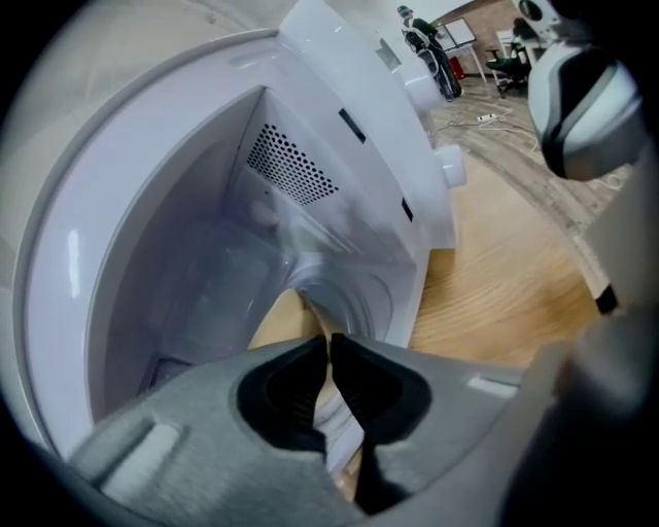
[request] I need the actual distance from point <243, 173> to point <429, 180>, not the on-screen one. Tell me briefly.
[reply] approx 6 inches
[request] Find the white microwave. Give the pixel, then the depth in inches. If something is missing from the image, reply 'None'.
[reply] <340, 154>, 3 inches
